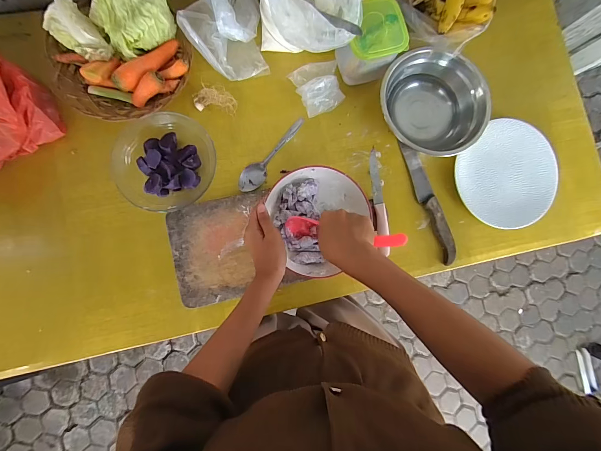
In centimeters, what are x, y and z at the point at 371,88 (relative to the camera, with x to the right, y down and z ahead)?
(13.4, -26.1, 58.8)

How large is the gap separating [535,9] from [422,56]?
1.249 feet

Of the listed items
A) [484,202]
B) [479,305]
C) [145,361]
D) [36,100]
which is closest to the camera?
[36,100]

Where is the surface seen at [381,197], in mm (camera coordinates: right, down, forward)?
(144, -51, 559)

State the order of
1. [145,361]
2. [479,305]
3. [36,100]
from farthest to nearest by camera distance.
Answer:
[479,305] > [145,361] > [36,100]

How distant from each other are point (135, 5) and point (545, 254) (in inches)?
70.61

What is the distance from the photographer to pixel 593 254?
1.527 metres

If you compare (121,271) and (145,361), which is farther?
(145,361)

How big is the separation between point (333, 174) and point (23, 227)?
20.27 inches

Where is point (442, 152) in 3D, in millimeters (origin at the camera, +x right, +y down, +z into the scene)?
(251, -130, 552)

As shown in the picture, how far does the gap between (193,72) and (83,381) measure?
4.210ft

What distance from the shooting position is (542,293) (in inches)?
57.93

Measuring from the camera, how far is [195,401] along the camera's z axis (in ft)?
0.958

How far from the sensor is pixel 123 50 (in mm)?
493

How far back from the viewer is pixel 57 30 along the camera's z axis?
1.537ft

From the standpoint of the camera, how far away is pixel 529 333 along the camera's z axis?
1474mm

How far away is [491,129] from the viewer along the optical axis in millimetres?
579

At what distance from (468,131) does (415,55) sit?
0.171m

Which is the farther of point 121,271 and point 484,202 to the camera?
point 484,202

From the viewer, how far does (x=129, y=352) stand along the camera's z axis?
1.256 m

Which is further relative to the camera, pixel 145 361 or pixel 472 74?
pixel 145 361

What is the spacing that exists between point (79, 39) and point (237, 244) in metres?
0.398

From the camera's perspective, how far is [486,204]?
0.596m
